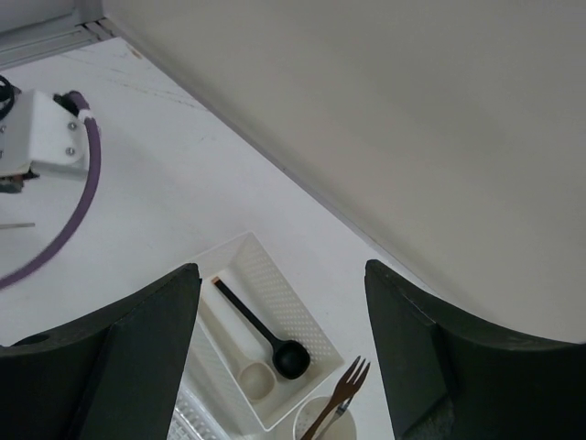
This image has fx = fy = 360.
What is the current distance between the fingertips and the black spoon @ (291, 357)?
13.9 inches
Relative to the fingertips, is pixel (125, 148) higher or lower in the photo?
Higher
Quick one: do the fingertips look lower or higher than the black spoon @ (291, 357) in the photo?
Higher
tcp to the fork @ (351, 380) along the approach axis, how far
1.6 inches
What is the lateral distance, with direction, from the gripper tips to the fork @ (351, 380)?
Right 2.6 inches
